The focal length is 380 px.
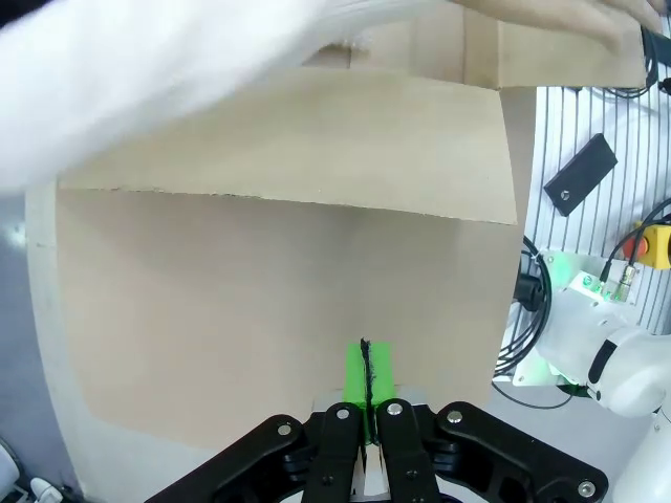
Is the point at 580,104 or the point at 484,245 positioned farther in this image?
the point at 580,104

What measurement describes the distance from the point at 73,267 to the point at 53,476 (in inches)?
93.60

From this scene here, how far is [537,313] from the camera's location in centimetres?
52.9

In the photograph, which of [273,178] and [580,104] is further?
[580,104]

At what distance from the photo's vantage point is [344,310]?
1.398ft

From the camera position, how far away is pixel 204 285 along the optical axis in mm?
429

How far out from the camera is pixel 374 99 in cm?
27.0

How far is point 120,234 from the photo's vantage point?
42.1cm

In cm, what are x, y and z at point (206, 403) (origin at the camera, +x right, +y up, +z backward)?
(-16.9, -19.7, -46.3)

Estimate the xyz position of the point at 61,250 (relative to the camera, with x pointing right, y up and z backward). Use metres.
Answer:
(-0.374, 0.007, -0.432)

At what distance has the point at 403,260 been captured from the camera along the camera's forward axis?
0.411 meters

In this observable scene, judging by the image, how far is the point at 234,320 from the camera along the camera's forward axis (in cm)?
43.5

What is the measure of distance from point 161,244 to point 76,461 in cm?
213.5

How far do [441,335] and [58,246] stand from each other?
0.519m

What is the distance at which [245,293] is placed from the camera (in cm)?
42.8

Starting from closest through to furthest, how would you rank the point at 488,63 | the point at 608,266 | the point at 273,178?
the point at 273,178 < the point at 488,63 < the point at 608,266

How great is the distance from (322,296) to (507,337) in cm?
33.2

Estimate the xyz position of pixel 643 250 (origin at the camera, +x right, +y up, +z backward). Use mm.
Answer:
(526, 9, -492)

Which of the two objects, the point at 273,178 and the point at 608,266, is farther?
the point at 608,266

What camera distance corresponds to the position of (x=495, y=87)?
0.284 metres

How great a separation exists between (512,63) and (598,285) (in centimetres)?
41.4

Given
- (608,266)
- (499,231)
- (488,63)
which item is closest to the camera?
(488,63)

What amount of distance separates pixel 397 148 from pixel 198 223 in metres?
0.256
